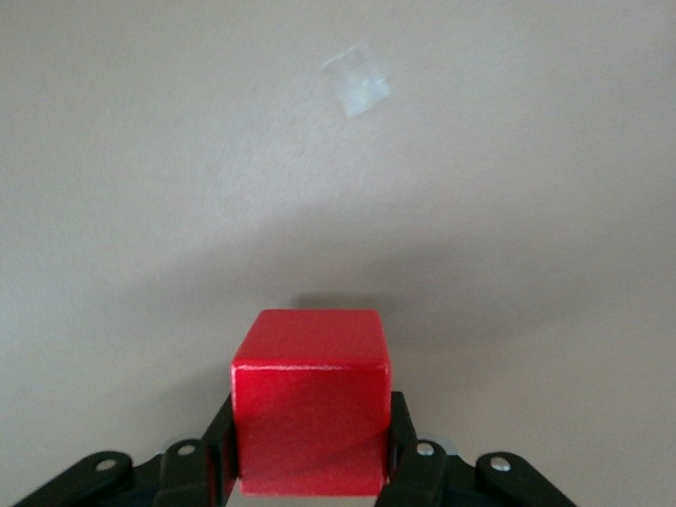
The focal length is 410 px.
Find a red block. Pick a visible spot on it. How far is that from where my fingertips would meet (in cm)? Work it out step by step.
Where the fingertips would meet: pixel (315, 412), depth ≈ 16.4 cm
Red block: pixel (311, 369), depth ≈ 12.5 cm
Forward = object depth − fingertip depth = 12.5 − 16.4 = -3.9 cm
Right of the fingertips ≈ 0.1 cm
Down from the fingertips ≈ -2.8 cm
Distance = √(forward² + right² + down²) = √((-3.9)² + 0.1² + (-2.8)²) = 4.8 cm
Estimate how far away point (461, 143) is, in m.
0.212
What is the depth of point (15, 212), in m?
0.202
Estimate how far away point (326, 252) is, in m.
0.215
